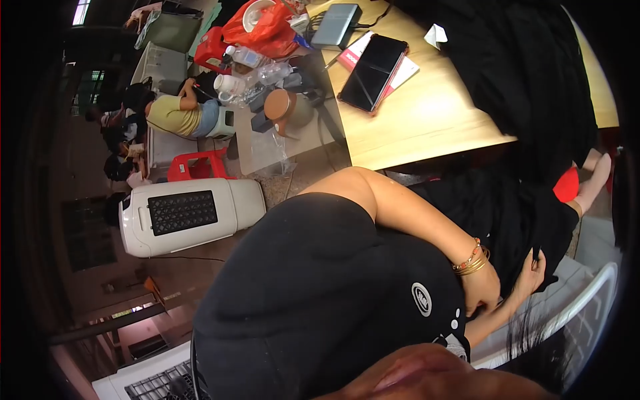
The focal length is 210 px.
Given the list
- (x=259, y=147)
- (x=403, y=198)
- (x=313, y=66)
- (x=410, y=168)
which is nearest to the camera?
(x=403, y=198)

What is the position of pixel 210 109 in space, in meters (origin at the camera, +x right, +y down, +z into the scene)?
(-0.786, -0.686, 1.264)

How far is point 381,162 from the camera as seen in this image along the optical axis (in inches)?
13.21

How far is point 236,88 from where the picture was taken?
0.720 meters

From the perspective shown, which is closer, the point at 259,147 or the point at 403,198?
the point at 403,198

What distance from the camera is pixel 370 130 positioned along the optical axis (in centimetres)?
34.2

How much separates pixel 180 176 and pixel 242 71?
3.116 ft

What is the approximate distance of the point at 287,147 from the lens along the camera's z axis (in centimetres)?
65.7

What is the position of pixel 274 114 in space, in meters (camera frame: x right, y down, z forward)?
(-0.111, -0.236, 0.507)

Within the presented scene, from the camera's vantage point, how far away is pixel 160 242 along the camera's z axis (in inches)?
29.26

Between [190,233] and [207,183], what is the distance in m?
0.302

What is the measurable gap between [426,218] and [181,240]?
3.368 feet

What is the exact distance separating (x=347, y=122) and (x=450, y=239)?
26.7cm

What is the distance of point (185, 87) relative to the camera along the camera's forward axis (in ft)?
3.603

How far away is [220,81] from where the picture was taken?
2.177ft

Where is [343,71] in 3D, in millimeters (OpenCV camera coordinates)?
(54, -258, 342)

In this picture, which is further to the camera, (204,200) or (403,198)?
(204,200)

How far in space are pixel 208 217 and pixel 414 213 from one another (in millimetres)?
1024

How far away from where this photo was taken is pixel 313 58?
0.507 meters

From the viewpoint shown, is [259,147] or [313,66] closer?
[313,66]

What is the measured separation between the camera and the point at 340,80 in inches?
13.78

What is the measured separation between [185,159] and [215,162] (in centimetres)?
26.3

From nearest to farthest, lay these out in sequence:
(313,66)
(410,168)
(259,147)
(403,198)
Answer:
(403,198)
(313,66)
(259,147)
(410,168)
